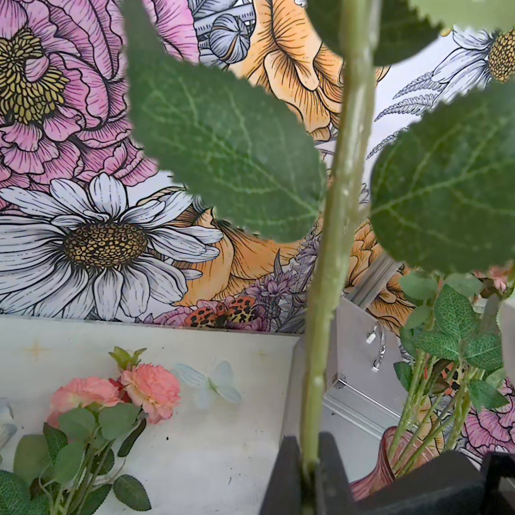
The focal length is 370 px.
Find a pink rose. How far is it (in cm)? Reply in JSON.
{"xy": [150, 384], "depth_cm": 45.7}
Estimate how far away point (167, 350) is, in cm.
62.9
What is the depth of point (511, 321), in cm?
12.5
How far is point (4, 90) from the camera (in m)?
0.379
